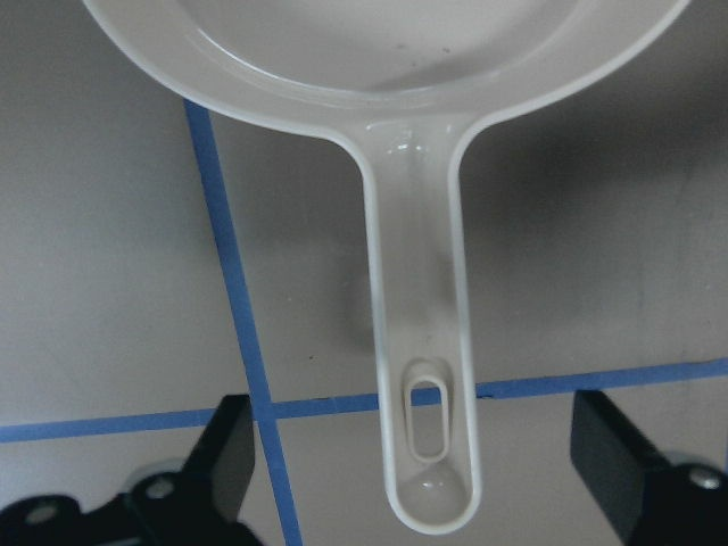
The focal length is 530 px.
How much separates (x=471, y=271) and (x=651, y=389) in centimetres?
11.0

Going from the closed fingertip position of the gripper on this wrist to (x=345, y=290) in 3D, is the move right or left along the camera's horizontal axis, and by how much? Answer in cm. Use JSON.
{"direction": "left", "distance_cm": 2.4}

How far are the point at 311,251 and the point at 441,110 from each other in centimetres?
8.7

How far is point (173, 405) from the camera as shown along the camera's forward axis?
27.2 centimetres

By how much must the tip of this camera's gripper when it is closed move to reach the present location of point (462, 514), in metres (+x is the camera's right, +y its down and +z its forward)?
(0.016, 0.036, 0.005)

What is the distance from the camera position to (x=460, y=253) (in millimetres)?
174

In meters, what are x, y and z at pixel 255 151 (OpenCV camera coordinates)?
(-0.051, -0.052, 0.232)

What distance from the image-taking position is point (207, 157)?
0.233 meters

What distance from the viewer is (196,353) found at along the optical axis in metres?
0.262

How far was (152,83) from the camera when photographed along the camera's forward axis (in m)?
0.225

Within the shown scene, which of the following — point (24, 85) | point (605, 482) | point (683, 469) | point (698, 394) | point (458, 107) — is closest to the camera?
point (683, 469)

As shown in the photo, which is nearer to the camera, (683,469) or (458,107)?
(683,469)

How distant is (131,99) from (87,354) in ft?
0.417

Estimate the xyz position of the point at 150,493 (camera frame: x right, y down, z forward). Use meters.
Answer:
(-0.039, 0.039, 0.094)

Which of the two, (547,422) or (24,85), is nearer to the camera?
(24,85)

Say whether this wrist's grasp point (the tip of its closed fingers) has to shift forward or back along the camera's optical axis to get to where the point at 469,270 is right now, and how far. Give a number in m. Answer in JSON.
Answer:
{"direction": "forward", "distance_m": 0.085}

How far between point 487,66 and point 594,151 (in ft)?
0.196

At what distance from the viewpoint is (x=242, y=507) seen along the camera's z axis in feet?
0.952

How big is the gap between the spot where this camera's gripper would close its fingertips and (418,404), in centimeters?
11.1

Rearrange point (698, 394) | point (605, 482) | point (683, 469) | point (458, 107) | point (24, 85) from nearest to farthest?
point (683, 469) → point (605, 482) → point (458, 107) → point (24, 85) → point (698, 394)

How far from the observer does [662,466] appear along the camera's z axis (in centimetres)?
10.8

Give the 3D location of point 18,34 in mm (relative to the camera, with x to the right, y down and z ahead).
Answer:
(-148, -99, 220)

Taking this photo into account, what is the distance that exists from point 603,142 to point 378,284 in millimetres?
127

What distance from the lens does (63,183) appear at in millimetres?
238

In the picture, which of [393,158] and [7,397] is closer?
[393,158]

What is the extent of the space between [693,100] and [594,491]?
17.3cm

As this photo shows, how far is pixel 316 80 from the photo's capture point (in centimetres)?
21.6
